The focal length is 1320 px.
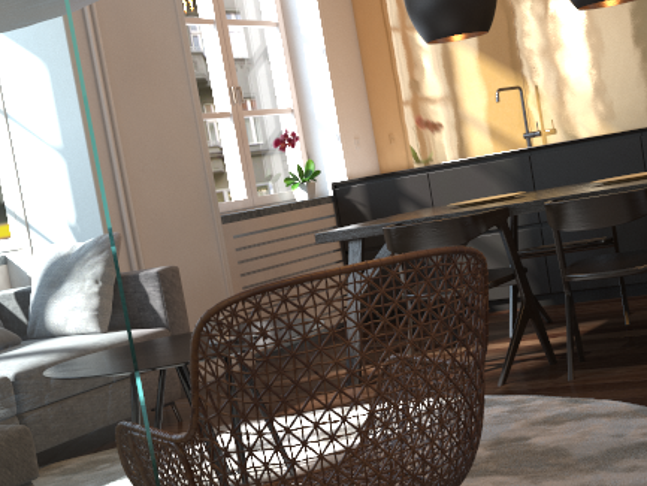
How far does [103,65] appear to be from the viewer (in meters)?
6.27

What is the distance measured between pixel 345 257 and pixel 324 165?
2.10ft

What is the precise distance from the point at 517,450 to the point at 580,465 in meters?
0.33

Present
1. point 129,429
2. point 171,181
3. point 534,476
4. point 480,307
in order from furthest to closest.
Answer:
point 171,181 → point 534,476 → point 480,307 → point 129,429

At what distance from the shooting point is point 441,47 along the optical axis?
27.2 ft

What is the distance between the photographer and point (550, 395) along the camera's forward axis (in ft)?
15.4

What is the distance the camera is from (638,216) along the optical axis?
473cm

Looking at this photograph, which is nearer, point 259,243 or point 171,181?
point 171,181

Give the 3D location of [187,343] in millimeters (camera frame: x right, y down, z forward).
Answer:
(-415, 307, 4022)

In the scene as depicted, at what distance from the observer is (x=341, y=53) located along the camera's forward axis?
27.4ft

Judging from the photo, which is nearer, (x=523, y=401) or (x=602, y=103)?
(x=523, y=401)

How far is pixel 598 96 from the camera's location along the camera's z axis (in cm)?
784

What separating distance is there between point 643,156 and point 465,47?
1.62 meters

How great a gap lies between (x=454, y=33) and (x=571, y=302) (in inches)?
52.1

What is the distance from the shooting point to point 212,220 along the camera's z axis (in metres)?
6.91

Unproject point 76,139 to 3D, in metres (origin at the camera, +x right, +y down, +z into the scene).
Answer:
(-0.32, -0.13, 1.72)

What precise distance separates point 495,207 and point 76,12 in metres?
2.25

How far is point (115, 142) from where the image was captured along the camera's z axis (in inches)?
249

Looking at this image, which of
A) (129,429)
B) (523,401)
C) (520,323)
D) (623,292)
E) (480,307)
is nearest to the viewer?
(129,429)

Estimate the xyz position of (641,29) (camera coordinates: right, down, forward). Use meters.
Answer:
(1.83, -1.22, 7.66)

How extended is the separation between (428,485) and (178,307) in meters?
2.92

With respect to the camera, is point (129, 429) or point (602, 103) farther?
point (602, 103)

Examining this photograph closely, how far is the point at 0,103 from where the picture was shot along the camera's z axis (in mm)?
1773
